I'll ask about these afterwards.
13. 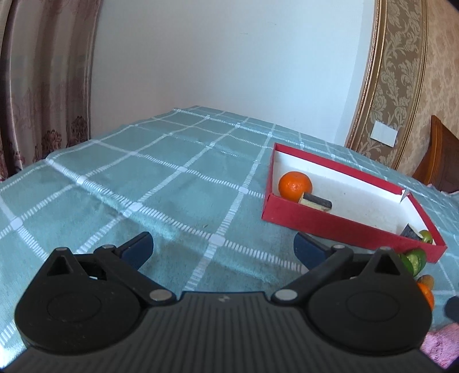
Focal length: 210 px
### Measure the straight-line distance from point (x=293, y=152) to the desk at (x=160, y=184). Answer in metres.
0.237

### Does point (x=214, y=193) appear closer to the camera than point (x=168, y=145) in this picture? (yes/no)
Yes.

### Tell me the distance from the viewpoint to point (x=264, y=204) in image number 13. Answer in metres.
0.229

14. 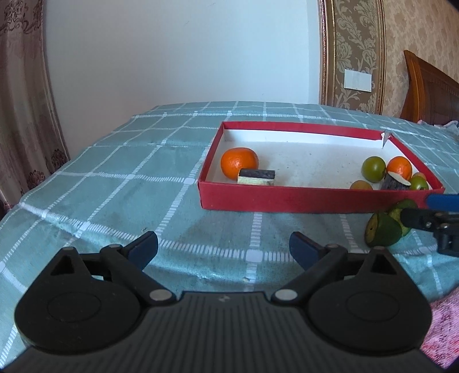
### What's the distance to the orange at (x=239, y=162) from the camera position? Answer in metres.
0.231

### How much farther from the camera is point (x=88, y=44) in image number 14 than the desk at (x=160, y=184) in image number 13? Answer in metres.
0.387

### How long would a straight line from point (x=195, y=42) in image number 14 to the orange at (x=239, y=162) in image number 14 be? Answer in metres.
0.737

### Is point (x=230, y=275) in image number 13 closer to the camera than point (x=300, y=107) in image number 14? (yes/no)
Yes.

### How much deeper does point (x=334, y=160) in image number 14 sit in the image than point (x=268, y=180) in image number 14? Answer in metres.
0.094

